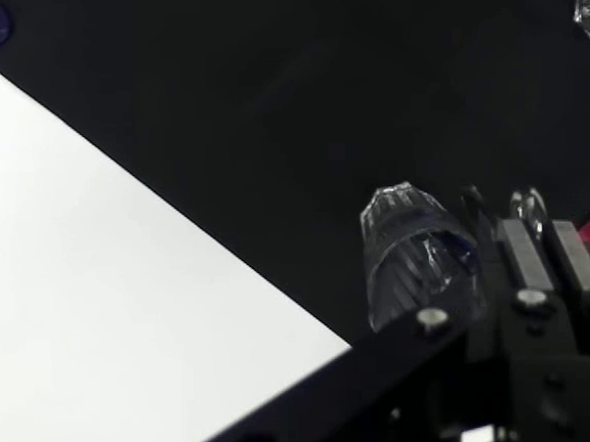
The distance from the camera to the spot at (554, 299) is 0.125 m.
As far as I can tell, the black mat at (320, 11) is 0.503 m from the camera.
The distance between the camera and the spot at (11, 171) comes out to 0.541 m.
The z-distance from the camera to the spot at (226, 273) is 0.573 m.
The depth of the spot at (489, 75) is 0.521 m.
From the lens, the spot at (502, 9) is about 0.506 m away.
